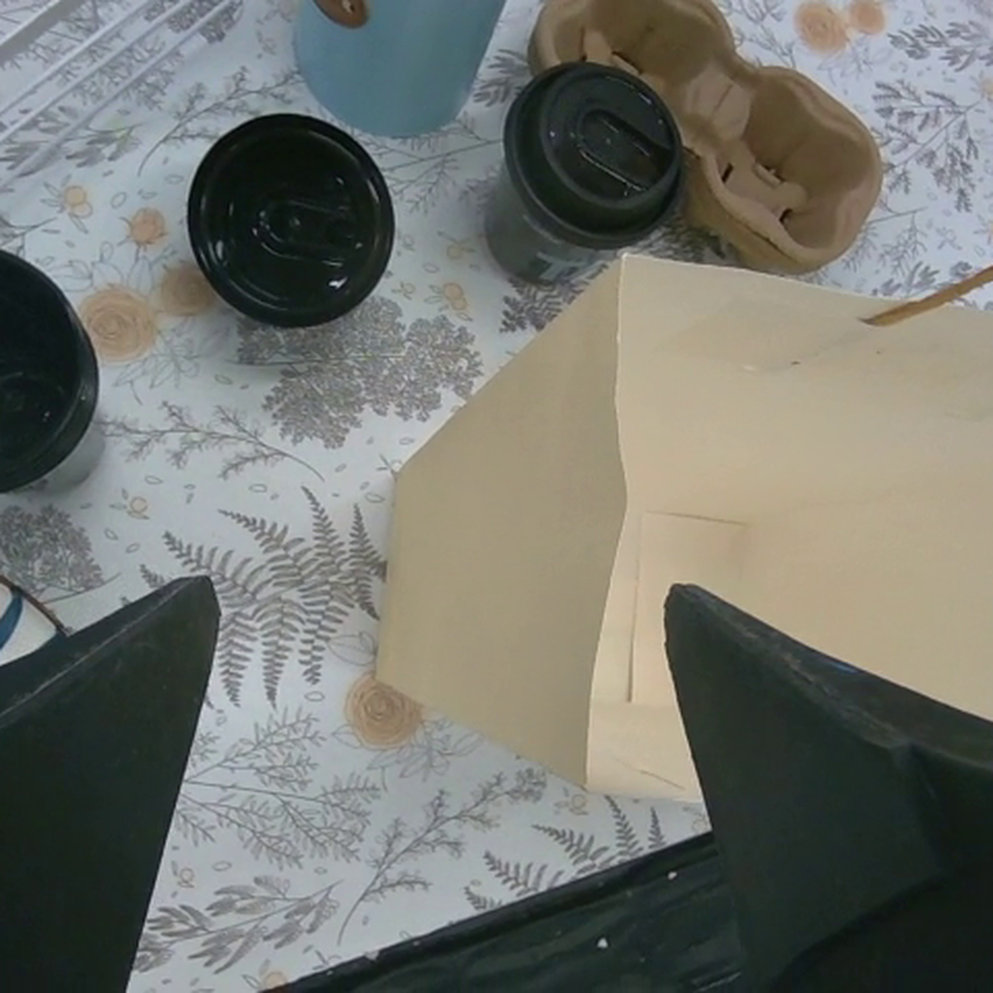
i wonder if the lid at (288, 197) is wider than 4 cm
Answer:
Yes.
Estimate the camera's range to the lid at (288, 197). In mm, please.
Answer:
363
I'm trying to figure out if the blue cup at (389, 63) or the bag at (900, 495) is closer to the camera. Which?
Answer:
bag
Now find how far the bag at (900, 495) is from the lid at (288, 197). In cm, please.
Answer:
29.7
